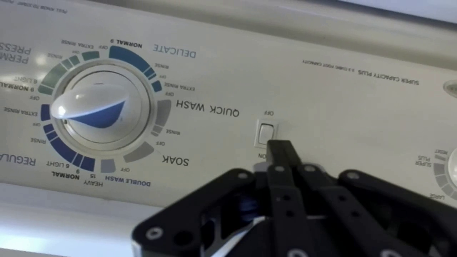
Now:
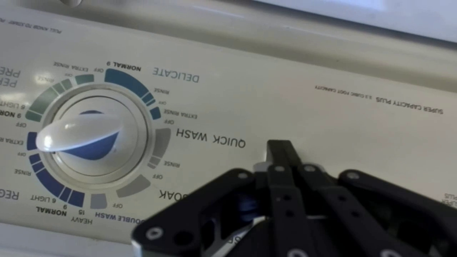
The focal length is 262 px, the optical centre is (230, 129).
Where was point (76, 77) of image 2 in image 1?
[83, 53]
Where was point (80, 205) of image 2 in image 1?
[92, 170]
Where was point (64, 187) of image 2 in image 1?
[76, 153]
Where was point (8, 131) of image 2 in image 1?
[23, 103]
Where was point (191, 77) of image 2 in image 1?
[188, 53]
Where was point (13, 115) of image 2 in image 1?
[26, 89]
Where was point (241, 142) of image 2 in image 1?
[235, 111]
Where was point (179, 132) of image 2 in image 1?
[179, 103]
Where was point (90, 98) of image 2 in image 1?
[97, 73]
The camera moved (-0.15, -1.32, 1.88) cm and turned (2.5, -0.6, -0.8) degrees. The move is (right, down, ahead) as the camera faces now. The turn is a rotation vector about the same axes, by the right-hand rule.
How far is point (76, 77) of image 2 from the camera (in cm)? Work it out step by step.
In image 1: (83, 53)
Lens distortion: small
Without the rotation = (83, 53) rotated by (-2.5, 0.6, 0.8) degrees = (89, 64)
Parallax in x = 89 - 76 = 13 px
Pixels from centre = 89 - 230 = -141 px
Depth = (focal length * move right - pixels from centre * move ahead) / parallax = (262 * (-0.15) - (-141) * 1.88) / 13 = (-39.3 - (-265.08)) / 13 = 225.78 / 13 = 17.4 cm
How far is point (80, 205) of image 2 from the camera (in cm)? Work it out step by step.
In image 1: (92, 170)
Lens distortion: small
Without the rotation = (92, 170) rotated by (-2.5, 0.6, 0.8) degrees = (94, 180)
Parallax in y = 180 - 205 = -25 px
Pixels from centre = 180 - 129 = 51 px
Depth = (focal length * move down - pixels from centre * move ahead) / parallax = (262 * (-1.32) - 51 * 1.88) / (-25) = (-345.84 - 95.88) / (-25) = -441.72 / (-25) = 17.7 cm
